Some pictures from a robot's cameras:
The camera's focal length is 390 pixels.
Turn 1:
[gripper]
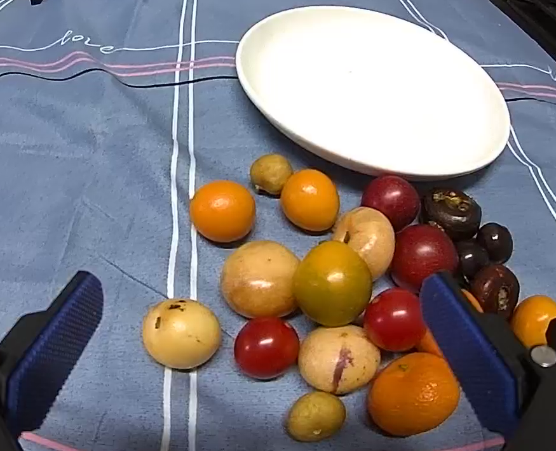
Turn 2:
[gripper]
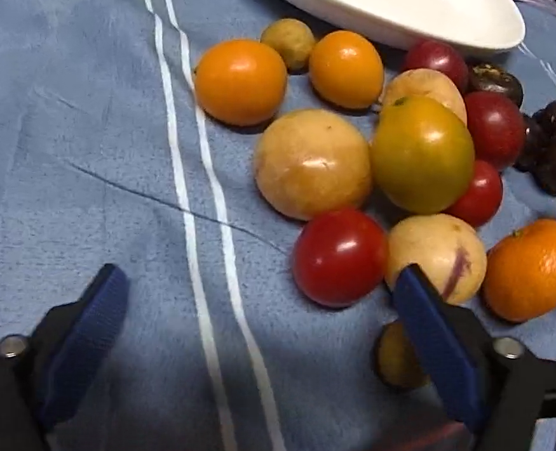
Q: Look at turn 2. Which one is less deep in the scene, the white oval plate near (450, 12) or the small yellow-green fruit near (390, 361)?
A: The small yellow-green fruit is closer to the camera.
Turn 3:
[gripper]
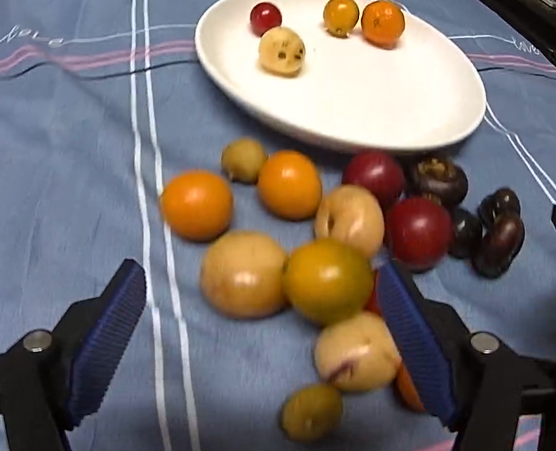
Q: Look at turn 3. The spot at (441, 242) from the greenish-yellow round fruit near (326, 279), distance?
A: Roughly 8.1 cm.
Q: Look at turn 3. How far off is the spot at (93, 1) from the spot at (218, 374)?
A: roughly 40.4 cm
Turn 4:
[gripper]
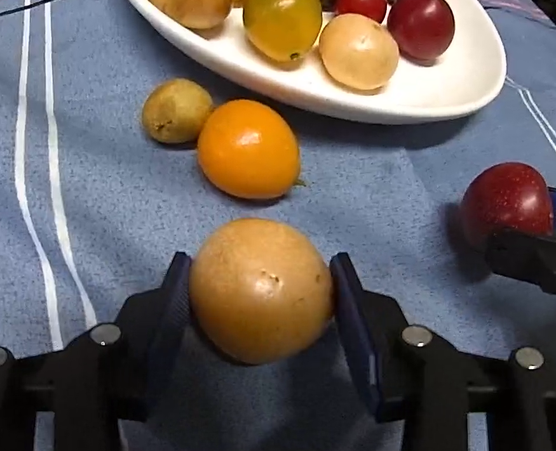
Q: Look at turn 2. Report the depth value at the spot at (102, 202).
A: Looks like 13.3 cm.
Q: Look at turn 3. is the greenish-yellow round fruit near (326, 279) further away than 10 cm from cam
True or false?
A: true
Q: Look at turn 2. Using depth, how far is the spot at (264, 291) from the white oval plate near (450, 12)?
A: Estimated: 27.8 cm.
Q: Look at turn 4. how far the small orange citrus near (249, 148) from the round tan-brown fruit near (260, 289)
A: roughly 4.9 cm
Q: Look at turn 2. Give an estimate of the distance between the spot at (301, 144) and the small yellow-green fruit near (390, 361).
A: It's about 7.8 cm.
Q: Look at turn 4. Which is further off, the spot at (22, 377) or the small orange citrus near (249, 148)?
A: The small orange citrus near (249, 148).
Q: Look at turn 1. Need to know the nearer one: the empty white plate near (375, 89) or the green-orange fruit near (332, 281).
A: It's the green-orange fruit.
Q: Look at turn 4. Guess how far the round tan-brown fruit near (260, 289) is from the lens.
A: Somewhere near 10.3 cm.
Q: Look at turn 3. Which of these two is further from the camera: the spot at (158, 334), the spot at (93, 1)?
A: The spot at (93, 1) is deeper.
